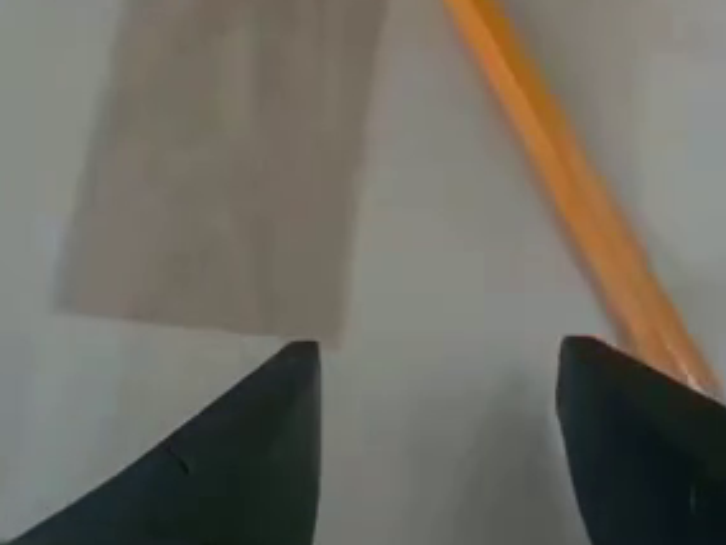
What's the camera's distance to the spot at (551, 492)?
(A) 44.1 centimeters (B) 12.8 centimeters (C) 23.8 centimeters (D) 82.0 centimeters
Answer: (B) 12.8 centimeters
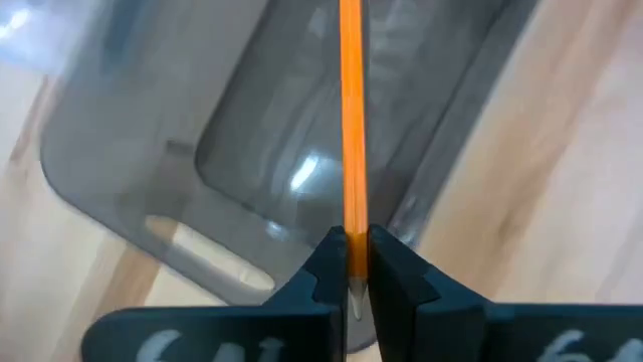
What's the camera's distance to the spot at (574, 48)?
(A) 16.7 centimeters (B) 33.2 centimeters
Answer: (A) 16.7 centimeters
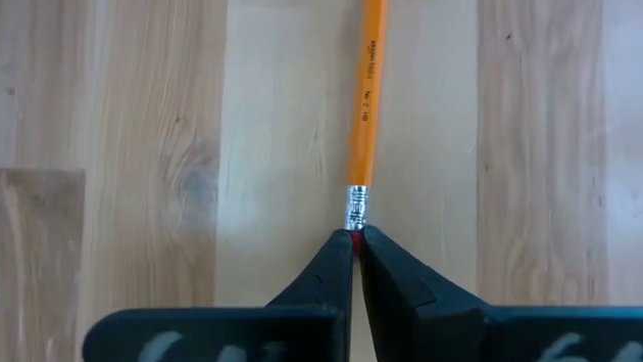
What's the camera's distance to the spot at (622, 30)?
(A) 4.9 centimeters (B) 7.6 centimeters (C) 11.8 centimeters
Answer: (C) 11.8 centimeters
